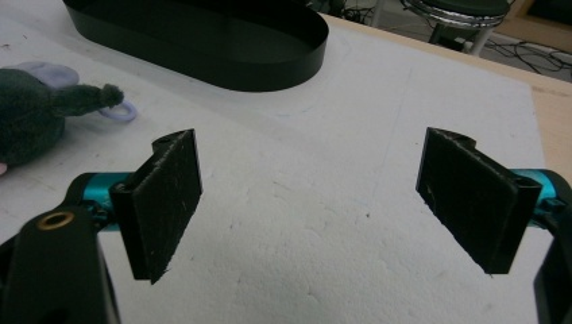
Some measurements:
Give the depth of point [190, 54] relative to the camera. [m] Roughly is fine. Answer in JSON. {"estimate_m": 0.26}
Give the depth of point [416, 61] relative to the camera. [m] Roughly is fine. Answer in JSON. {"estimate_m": 0.33}
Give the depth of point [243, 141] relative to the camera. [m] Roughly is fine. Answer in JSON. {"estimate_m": 0.22}
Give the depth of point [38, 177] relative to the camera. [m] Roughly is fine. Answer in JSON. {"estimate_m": 0.19}
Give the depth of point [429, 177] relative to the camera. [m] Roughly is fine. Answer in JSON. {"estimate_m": 0.10}
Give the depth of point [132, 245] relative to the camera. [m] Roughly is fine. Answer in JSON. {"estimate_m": 0.07}
